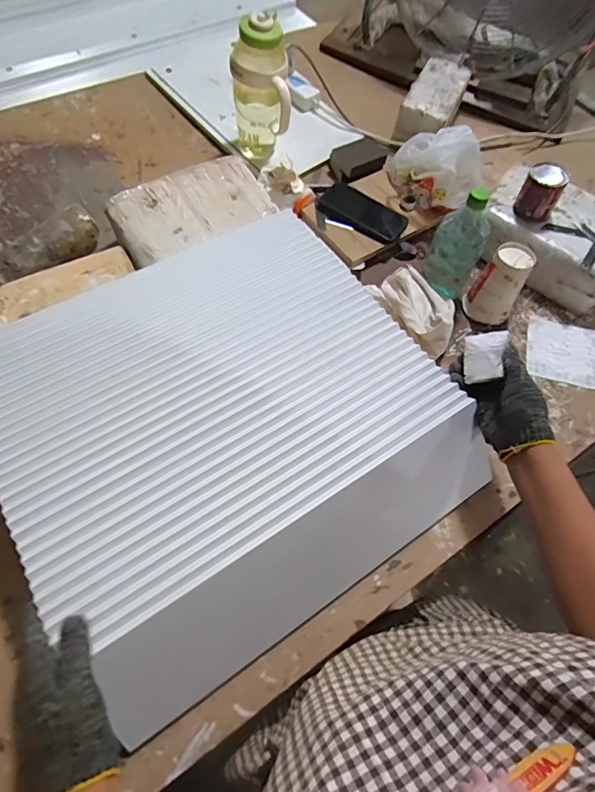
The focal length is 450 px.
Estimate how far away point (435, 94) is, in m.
0.980
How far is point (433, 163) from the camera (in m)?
0.844
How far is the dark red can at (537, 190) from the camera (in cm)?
79.0
